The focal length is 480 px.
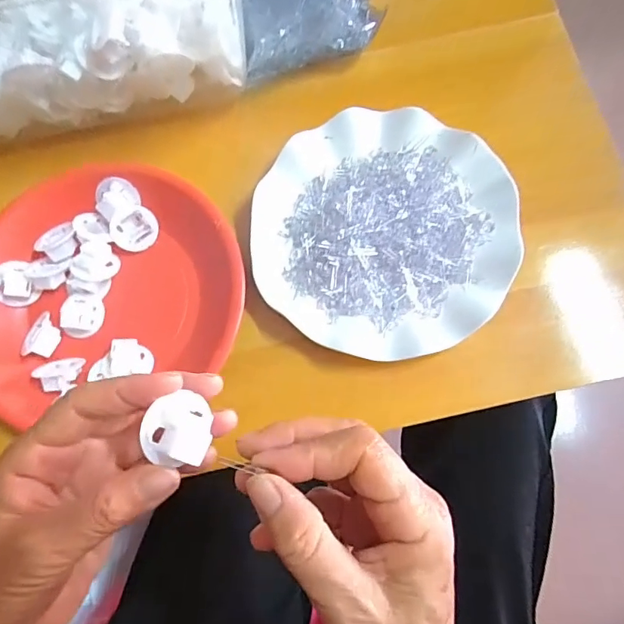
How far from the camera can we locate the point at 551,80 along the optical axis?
1.222 ft

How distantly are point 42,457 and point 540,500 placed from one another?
0.37 metres

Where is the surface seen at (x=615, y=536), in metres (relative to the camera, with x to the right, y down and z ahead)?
(0.739, 0.548, 1.164)

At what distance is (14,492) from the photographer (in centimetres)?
20.2

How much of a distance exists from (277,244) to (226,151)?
11.7cm

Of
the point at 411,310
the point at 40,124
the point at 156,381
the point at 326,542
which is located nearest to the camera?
the point at 326,542

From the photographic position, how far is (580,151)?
0.38 meters

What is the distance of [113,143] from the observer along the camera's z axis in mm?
386

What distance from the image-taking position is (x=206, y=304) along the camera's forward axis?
0.34 meters

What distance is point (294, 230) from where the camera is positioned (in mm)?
344

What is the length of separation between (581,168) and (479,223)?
0.374 feet

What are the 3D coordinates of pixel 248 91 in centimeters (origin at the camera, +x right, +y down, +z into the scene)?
(-5.2, -17.8, 38.6)

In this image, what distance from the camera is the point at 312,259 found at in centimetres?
33.1

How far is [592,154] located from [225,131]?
29.2 centimetres

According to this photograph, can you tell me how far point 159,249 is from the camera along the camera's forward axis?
357mm

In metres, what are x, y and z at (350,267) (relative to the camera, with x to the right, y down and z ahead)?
(0.026, -0.031, 0.326)

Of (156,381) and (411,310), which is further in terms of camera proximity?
(411,310)

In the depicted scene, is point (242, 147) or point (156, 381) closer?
point (156, 381)

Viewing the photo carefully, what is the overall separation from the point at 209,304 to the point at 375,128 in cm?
18.1

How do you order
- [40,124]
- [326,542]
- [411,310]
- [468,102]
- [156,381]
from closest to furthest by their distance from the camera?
[326,542], [156,381], [411,310], [40,124], [468,102]

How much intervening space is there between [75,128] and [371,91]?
0.794ft

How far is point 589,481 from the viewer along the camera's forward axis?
125.6 centimetres
